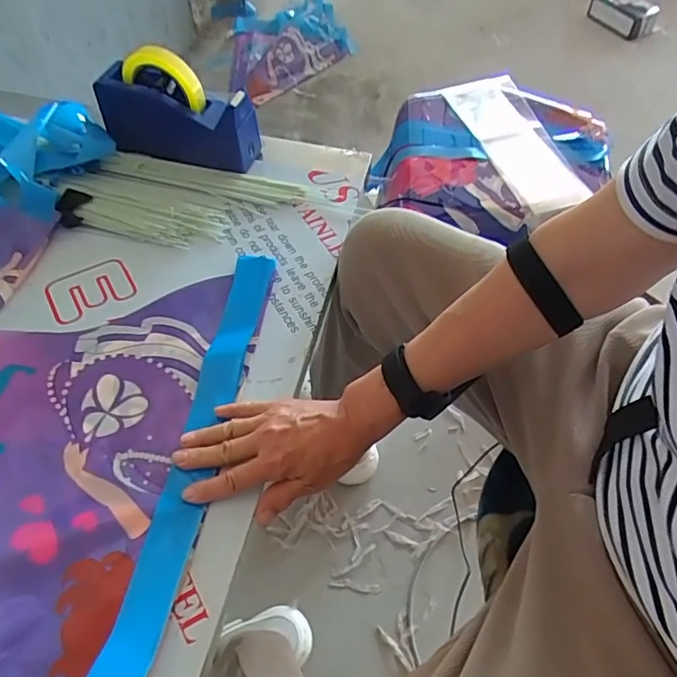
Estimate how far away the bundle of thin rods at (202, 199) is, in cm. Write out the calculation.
Edges: (51, 181), (319, 196)
Real span: about 34.5 cm
Span in the image = sqrt((319 - 51)^2 + (196 - 181)^2) = 268 px
Focal length: about 540 px
Depth = focal length * real span / span in the image = 540 * 34.5 / 268 = 69.5 cm
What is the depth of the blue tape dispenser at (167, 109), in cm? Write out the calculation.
Edges: (92, 89), (257, 122)
Real span: about 21.8 cm
Span in the image = sqrt((257 - 92)^2 + (122 - 89)^2) = 168 px
Depth = focal length * real span / span in the image = 540 * 21.8 / 168 = 70.1 cm
